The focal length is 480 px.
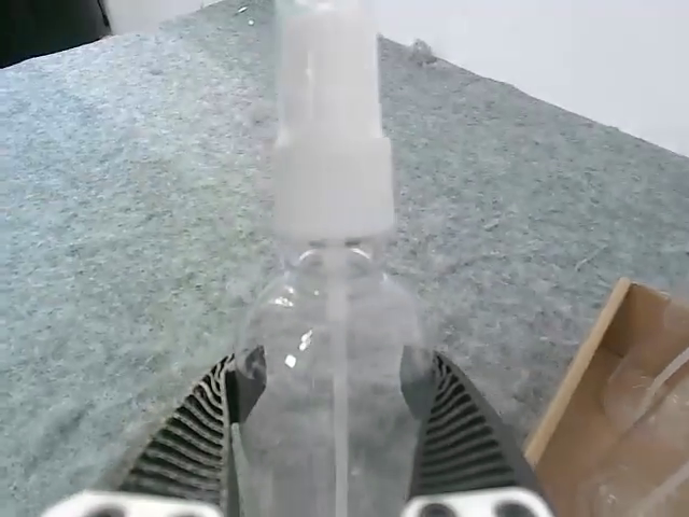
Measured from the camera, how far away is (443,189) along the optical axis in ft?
1.056

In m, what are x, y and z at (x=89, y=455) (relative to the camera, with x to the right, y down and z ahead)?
(-0.118, 0.087, 0.217)

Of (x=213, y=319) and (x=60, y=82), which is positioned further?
(x=60, y=82)

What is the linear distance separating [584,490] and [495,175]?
0.658 feet

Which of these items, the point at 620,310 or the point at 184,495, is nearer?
the point at 184,495

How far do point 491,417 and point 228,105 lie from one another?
35.0cm

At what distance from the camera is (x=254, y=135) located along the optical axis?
0.359 m

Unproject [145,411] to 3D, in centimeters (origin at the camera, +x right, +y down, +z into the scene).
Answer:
(-9.7, 7.1, 22.8)

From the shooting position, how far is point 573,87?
38.7 cm

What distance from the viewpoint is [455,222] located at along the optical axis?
30.3cm

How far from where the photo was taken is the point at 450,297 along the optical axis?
267 millimetres

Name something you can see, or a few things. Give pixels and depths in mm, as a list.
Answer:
- bottle (328, 357): 103 mm

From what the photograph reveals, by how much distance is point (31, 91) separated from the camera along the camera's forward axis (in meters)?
0.402

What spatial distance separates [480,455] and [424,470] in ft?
0.035

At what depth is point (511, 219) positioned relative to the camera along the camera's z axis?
304 millimetres

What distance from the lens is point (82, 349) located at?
0.819 ft

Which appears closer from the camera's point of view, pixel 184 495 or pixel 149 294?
pixel 184 495

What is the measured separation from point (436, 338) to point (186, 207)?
7.04 inches
